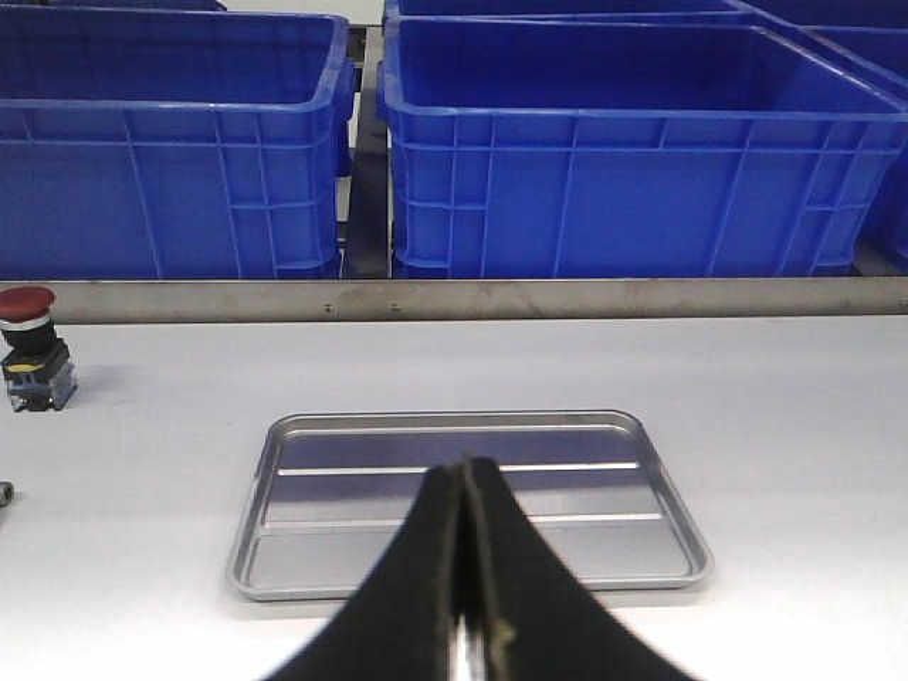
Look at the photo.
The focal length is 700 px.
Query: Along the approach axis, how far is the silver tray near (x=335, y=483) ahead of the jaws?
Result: approx. 248 millimetres
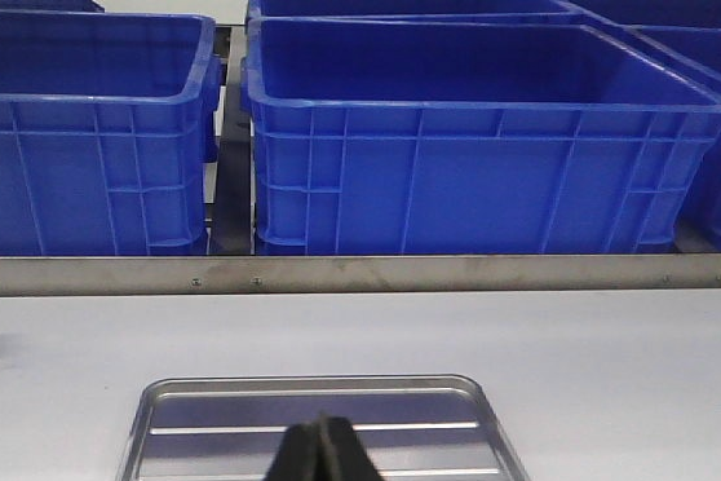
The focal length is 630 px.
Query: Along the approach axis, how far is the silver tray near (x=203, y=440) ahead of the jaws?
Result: approx. 249 millimetres
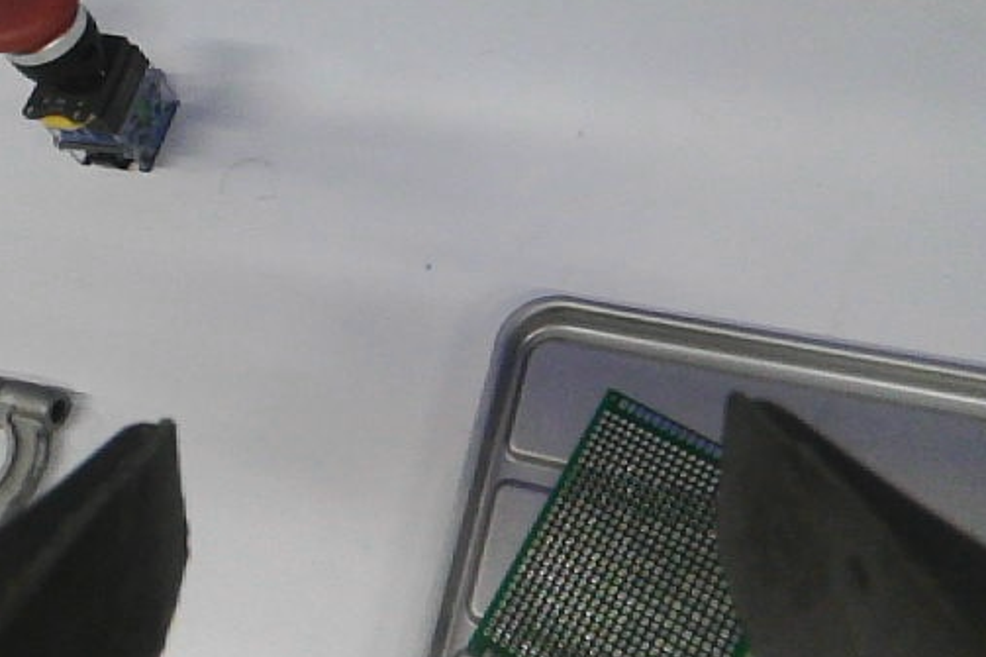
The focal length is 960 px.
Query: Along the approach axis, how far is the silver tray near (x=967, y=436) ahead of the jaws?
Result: approx. 120 millimetres
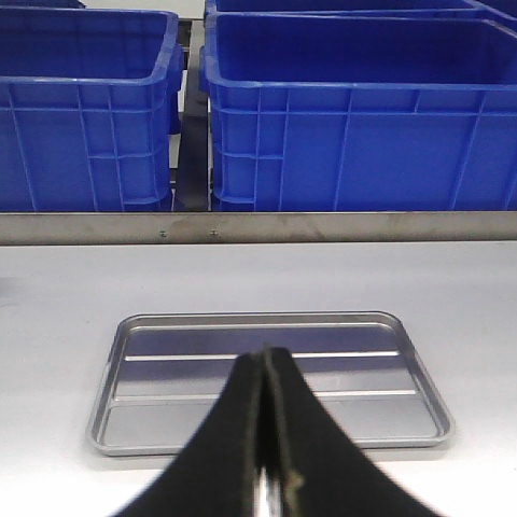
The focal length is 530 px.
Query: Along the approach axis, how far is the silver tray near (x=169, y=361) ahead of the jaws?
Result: approx. 254 millimetres
